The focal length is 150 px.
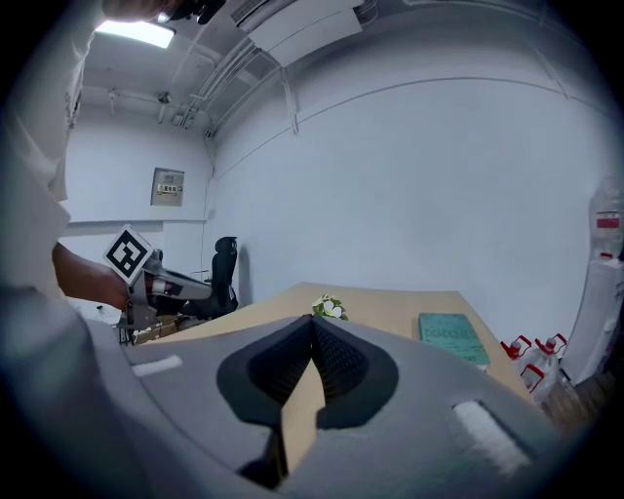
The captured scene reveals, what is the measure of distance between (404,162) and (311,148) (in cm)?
66.5

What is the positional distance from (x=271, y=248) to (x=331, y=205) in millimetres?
673

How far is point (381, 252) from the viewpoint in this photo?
2.659 ft

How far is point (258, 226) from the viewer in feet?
4.510

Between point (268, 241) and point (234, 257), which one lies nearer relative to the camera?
point (268, 241)

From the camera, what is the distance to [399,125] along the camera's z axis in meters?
0.657

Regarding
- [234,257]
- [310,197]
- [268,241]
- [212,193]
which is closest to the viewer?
[310,197]

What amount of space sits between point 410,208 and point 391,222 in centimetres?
13.4

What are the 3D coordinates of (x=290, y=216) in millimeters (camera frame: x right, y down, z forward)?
(-181, -253, 1152)

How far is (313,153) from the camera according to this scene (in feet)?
3.239

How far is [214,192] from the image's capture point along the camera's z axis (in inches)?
73.67

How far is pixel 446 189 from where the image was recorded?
0.587m

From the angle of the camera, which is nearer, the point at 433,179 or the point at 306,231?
the point at 433,179

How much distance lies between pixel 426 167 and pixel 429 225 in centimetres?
32.4

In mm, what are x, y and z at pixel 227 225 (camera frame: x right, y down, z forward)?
(-1082, -292, 1716)

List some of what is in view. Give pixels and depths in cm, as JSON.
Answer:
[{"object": "plant", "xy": [331, 307], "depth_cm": 37.8}]

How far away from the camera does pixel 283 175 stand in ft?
3.799

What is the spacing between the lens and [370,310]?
0.555 metres
